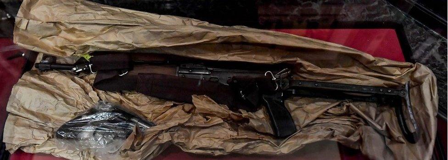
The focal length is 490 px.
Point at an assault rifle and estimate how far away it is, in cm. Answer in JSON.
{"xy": [233, 85], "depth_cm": 114.1}
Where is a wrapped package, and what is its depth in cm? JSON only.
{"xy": [99, 130], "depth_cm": 113.2}
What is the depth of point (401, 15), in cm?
128.7
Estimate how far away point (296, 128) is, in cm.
110.4
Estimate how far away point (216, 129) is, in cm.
111.4
